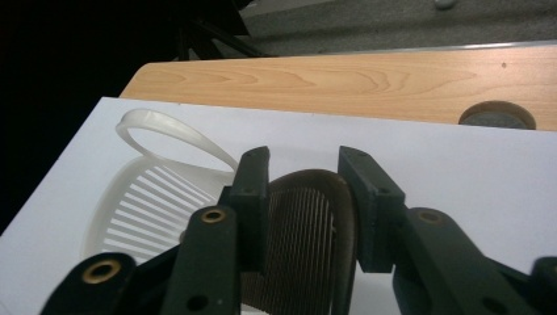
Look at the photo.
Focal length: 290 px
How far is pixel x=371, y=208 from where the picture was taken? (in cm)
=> It's about 7.7 cm away.
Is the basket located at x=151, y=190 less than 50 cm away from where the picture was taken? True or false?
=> True.
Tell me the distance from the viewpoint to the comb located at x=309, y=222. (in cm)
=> It's roughly 9.0 cm from the lens.
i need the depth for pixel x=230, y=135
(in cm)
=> That's 31.8 cm.
